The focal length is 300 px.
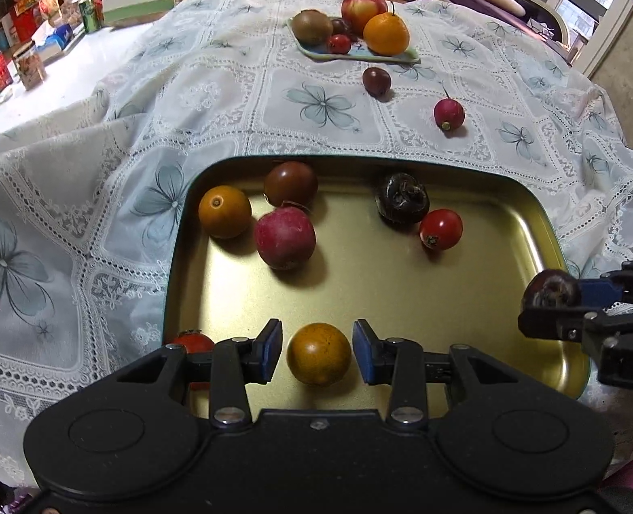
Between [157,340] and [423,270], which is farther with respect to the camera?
[423,270]

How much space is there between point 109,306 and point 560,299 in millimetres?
303

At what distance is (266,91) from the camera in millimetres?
277

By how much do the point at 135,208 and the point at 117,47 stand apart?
731 millimetres

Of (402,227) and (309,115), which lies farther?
(309,115)

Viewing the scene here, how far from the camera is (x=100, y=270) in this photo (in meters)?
0.19

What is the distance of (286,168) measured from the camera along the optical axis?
0.691ft

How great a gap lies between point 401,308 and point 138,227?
0.724 feet

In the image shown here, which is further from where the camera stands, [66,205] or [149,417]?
[66,205]

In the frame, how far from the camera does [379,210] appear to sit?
23.2cm

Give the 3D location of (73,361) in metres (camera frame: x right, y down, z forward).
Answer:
(-0.126, 0.054, 0.111)

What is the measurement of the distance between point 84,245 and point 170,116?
154 millimetres

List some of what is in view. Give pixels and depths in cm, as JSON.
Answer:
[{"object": "pale green plate", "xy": [357, 53], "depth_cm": 36.7}, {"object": "dark plum", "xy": [376, 81], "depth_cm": 30.1}, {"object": "orange fruit", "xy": [319, 353], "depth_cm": 13.7}, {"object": "gold metal tray", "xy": [398, 291], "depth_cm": 21.5}, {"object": "red radish", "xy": [449, 114], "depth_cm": 27.9}]

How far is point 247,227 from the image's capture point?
22.4cm

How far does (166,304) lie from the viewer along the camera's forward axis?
0.529 feet

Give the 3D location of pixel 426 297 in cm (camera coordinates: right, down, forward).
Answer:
(8.3, 3.0, 21.6)

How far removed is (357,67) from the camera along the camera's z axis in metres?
0.35

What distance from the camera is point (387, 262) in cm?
22.4
